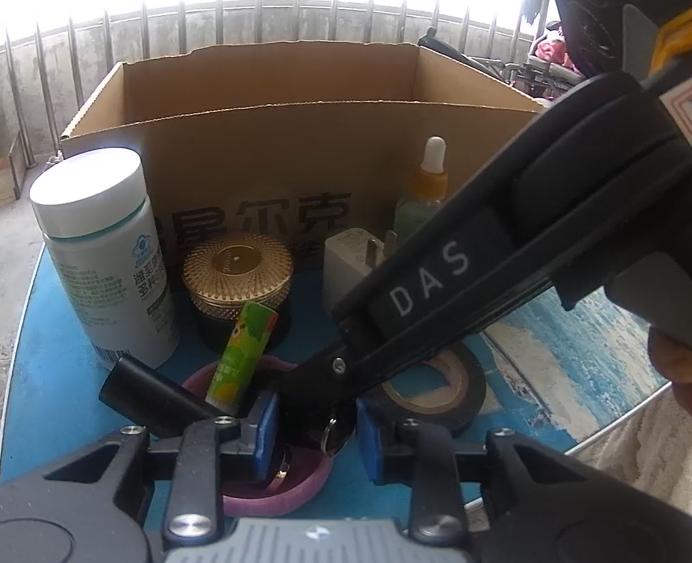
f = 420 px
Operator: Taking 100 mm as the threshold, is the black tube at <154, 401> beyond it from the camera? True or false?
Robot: True
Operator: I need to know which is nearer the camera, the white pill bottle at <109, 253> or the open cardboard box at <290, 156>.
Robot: The white pill bottle
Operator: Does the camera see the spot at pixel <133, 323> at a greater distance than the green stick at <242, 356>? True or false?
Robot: True
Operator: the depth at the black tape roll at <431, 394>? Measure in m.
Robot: Roughly 0.211 m
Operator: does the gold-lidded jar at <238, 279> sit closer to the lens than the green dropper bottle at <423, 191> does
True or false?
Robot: True
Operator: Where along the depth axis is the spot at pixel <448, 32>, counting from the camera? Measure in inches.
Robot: Roughly 59.5 in
